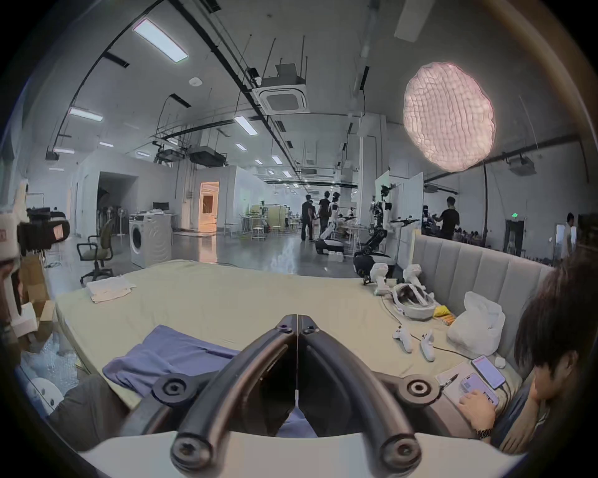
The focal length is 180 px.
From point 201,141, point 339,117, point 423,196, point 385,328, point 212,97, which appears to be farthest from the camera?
point 201,141

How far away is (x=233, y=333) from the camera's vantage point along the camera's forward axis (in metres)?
0.534

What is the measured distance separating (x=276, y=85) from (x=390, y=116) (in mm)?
5194

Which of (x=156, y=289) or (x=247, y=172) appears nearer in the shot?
(x=156, y=289)

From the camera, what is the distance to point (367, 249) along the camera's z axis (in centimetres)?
280.1

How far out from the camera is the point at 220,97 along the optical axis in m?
4.475

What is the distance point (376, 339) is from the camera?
53.9 centimetres

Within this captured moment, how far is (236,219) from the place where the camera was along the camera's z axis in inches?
293.44

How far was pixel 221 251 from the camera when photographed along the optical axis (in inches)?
157.75

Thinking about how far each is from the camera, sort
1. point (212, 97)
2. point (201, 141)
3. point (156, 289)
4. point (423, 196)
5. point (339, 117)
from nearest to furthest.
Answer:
point (156, 289) → point (423, 196) → point (212, 97) → point (339, 117) → point (201, 141)

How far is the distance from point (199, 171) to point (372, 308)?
29.294 ft

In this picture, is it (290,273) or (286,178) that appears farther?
(286,178)

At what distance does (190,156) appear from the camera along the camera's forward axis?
19.110ft

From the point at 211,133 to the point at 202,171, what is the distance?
1.841 m

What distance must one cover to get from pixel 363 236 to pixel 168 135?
23.964 feet

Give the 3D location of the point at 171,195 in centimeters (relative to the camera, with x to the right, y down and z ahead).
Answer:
(-586.6, -199.2, 662.3)

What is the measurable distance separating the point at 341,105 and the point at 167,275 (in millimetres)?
6973

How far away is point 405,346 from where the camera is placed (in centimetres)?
45.9

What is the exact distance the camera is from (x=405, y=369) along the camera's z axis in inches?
14.50

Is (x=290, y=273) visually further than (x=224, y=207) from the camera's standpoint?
No

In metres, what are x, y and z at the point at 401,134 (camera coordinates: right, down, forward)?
(4.396, -4.515, 5.936)

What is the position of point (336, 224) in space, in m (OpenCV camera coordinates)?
(0.901, -0.362, 4.221)

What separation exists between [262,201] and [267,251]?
4173 millimetres
